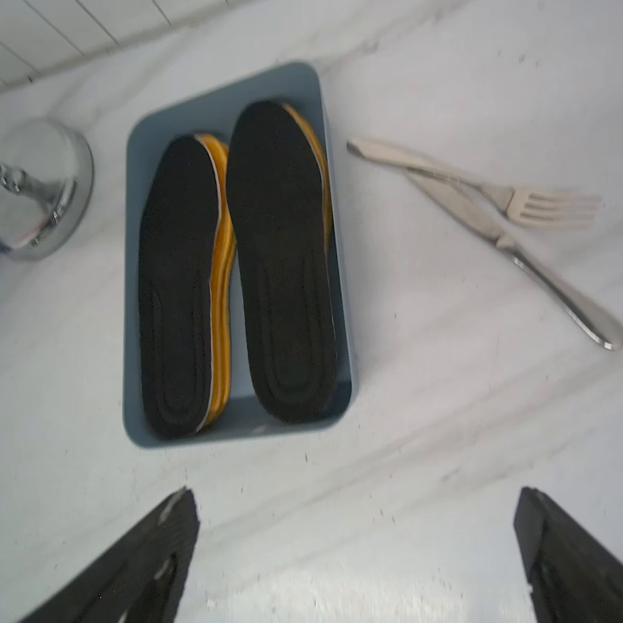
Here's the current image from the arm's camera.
Input: Measure the sideways offset of the blue-grey storage box at pixel (289, 83) from the jaws. (Unit: cm) Leave out the unit. Positive means right.
Output: -6.1
Input: Which way, and how far, should the hand shift sideways to be centered on the fork at pixel (535, 206) (cm)? Leave out the unit. Positive means right.
Output: +12.6
Input: If the end effector travels 8 cm straight along where it's pointed, does it stop short of the fork at pixel (535, 206)?
Output: Yes.
Input: Alignment to the insole at pixel (275, 183), two components please: lateral and vertical. (Unit: cm) Leave out the unit. Positive means right and down.
Output: [-6.8, -4.9]
Input: Work out whether, in its camera frame, the gripper shifts up or down to point straight at the blue-grey storage box at pixel (289, 83).
Output: up
Input: How much does the wrist need to advance for the fingertips to be even with the blue-grey storage box at pixel (289, 83) (cm)? Leave out the unit.
Output: 28.8
